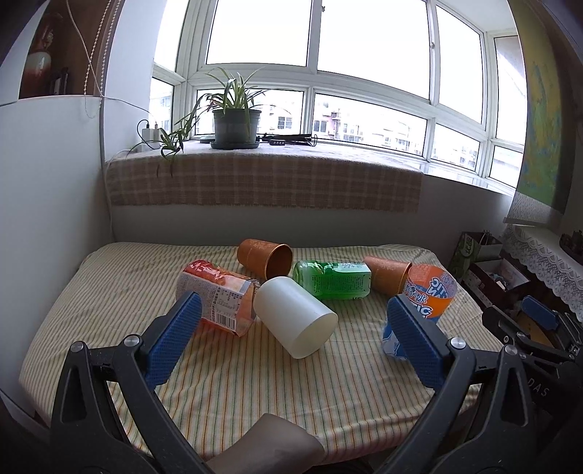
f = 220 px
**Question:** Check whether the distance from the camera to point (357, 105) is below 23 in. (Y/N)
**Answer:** N

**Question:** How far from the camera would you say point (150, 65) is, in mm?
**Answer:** About 538 mm from the camera.

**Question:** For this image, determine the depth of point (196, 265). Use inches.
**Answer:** 10.7 in.

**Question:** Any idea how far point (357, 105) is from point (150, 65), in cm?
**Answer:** ~112.7 cm

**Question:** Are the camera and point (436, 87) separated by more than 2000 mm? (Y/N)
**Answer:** N

